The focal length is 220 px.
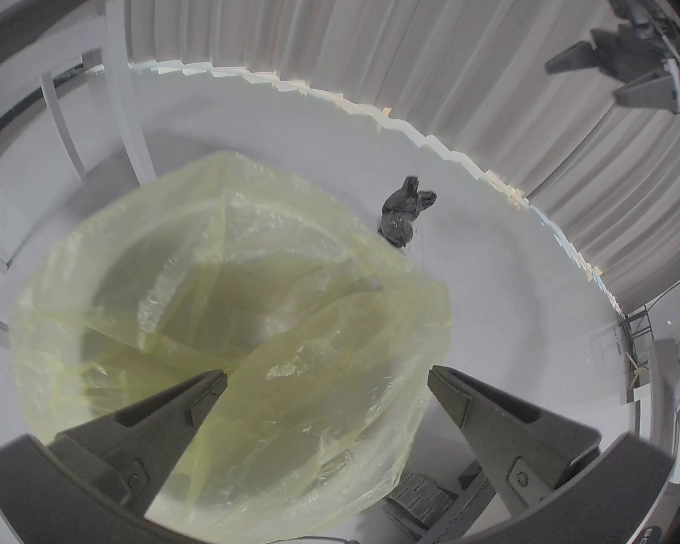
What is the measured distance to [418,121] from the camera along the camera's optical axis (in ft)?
3.155

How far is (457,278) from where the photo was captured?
57.9cm

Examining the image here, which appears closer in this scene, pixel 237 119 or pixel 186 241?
pixel 186 241

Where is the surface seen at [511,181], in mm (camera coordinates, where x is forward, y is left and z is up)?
(1095, -1068, 542)

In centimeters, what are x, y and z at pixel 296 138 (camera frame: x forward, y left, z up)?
(65.8, 14.2, 45.4)

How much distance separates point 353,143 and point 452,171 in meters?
0.537

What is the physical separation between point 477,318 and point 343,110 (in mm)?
1049

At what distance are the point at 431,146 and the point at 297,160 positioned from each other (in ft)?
2.736

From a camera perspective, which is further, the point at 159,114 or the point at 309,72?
the point at 309,72

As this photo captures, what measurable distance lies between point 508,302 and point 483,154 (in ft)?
2.909

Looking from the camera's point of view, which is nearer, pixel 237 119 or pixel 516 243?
pixel 237 119

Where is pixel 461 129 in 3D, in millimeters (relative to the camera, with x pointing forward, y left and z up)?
(931, -647, 731)

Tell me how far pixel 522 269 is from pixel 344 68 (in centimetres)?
120.1

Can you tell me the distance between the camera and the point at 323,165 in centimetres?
62.3

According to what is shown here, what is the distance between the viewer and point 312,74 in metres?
0.832

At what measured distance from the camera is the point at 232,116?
625 millimetres

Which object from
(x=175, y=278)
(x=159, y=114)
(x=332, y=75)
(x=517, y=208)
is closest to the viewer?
(x=175, y=278)

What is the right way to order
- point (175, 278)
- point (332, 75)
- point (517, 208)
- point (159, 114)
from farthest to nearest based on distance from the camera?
point (517, 208)
point (332, 75)
point (159, 114)
point (175, 278)

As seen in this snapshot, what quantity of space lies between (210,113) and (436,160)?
1012 mm

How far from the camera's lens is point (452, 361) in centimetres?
44.8

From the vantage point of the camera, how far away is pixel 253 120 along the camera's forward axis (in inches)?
25.54

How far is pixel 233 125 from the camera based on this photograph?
60.1 centimetres

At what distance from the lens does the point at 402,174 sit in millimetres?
752
